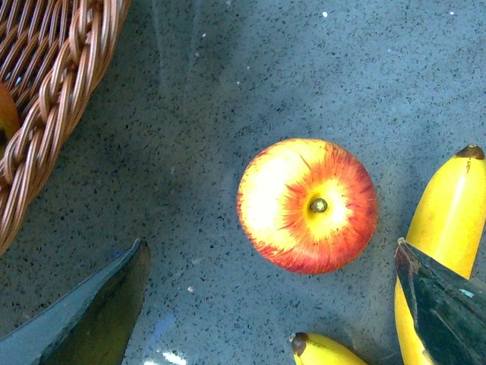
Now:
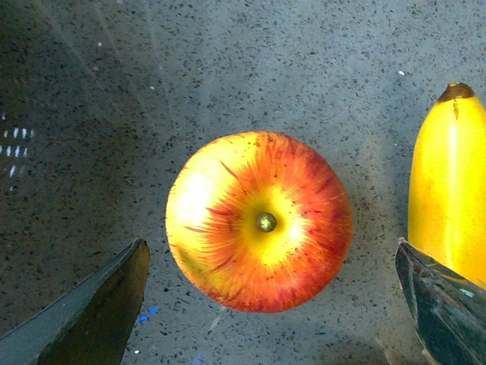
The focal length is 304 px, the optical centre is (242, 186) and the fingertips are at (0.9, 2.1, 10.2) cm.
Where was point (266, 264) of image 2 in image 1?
[314, 234]
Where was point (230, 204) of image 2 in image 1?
[302, 185]
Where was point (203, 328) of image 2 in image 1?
[232, 282]
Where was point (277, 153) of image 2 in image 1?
[338, 158]
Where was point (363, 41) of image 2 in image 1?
[410, 88]
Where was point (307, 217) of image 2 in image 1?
[349, 208]
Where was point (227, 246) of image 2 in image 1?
[292, 214]
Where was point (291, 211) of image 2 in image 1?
[339, 201]
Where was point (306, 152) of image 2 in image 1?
[357, 163]
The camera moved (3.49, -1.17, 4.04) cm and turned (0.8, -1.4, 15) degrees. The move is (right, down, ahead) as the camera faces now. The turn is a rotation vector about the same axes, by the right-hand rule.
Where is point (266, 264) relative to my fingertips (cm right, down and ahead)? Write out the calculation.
Match in image 1: (314, 234)
Lens distortion: small
With the camera's turn undone = (314, 234) rotated by (-0.8, 1.4, -15) degrees = (333, 217)
Shift in x = 333 - 266 = 67 px
Pixels from centre = 333 - 242 = 91 px
Depth = (focal length · move right - pixels from centre · move ahead) / shift = (304 · 3.49 - 91 · 4.04) / 67 = (1060.96 - 367.64) / 67 = 693.32 / 67 = 10.3 cm
Right of the camera = (x - centre x) · depth / focal length = (266 - 242) · 10.3 / 304 = 0.8 cm
Down from the camera = (y - centre y) · depth / focal length = (264 - 186) · 10.3 / 304 = 2.6 cm
Offset = (right, down, depth) - fingertips = (0.8, 2.6, 10.3) - (0.9, 2.1, 10.2) = (-0.1, 0.5, 0.1) cm
Would the fingertips close on that exact spot? yes
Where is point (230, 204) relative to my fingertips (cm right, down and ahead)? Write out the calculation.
Match in image 1: (302, 185)
Lens distortion: small
With the camera's turn undone = (302, 185) rotated by (-0.8, 1.4, -15) degrees = (308, 173)
Shift in x = 308 - 230 = 78 px
Pixels from centre = 308 - 242 = 66 px
Depth = (focal length · move right - pixels from centre · move ahead) / shift = (304 · 3.49 - 66 · 4.04) / 78 = (1060.96 - 266.64) / 78 = 794.32 / 78 = 10.2 cm
Right of the camera = (x - centre x) · depth / focal length = (230 - 242) · 10.2 / 304 = -0.4 cm
Down from the camera = (y - centre y) · depth / focal length = (204 - 186) · 10.2 / 304 = 0.6 cm
Offset = (right, down, depth) - fingertips = (-0.4, 0.6, 10.2) - (0.9, 2.1, 10.2) = (-1.3, -1.5, 0.0) cm
Would the fingertips close on that exact spot? maybe
